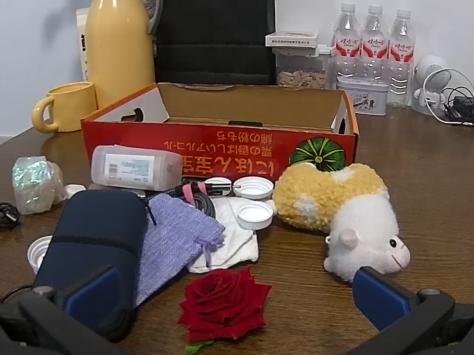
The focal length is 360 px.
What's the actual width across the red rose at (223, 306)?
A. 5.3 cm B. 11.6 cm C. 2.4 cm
A
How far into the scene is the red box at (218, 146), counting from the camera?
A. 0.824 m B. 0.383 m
B
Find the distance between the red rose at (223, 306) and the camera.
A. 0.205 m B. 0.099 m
A
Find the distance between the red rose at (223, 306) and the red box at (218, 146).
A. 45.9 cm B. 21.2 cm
B
